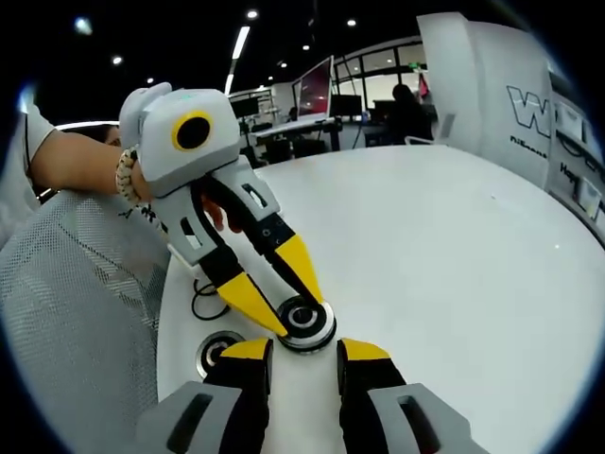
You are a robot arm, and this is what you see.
Which is the more faraway one, the point at (321, 378) or the point at (410, 323)?
point at (410, 323)
Which is the more faraway one, the point at (379, 99) or the wheel seen at (304, 324)?
point at (379, 99)
Which is the more faraway one, the point at (468, 312) or the point at (450, 353)?
point at (468, 312)
Which is the more faraway one, the point at (178, 128) or the point at (352, 325)?
point at (352, 325)
Estimate the true distance between the wheel seen at (304, 324) and the point at (410, 323). [cm] Number only.
8.1
How much is the distance from the point at (468, 312) to the point at (178, 128) (cm)? Number only.
24.8
Could you tell me how far apart the point at (450, 353) and the point at (352, 325) really are (cm)? Number only.
8.1
